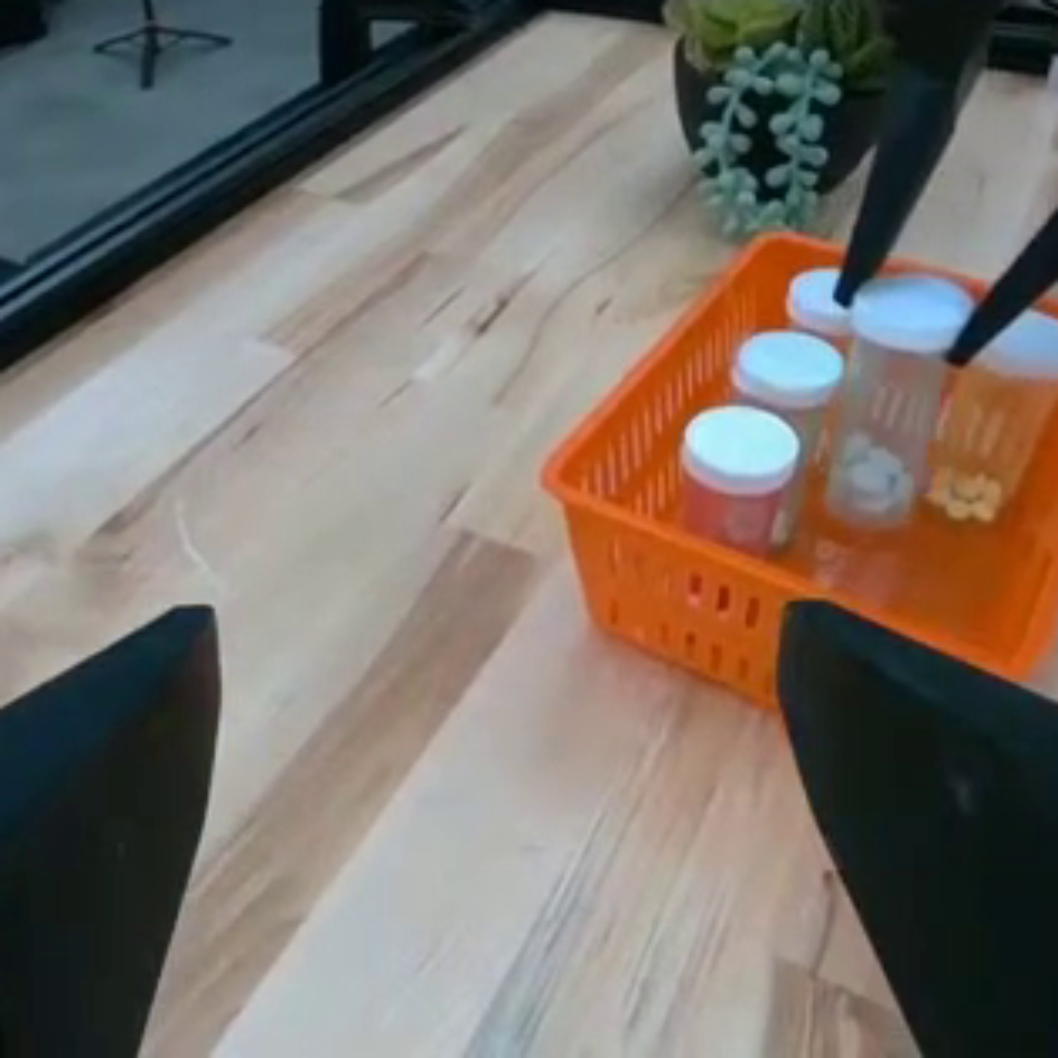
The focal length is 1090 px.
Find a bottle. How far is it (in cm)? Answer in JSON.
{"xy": [743, 441], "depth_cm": 25.7}
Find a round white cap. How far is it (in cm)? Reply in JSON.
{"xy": [1032, 350], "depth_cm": 28.3}
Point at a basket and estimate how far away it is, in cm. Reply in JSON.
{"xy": [958, 582], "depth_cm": 30.2}
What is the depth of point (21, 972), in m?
0.066
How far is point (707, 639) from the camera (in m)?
0.263
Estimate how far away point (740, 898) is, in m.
0.237
